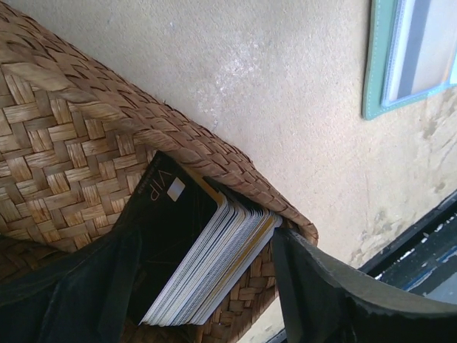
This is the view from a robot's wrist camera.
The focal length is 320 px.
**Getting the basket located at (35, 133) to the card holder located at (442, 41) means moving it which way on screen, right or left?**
right

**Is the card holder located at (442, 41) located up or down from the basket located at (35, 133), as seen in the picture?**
up

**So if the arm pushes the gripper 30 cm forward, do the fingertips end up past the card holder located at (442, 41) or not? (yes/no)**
yes

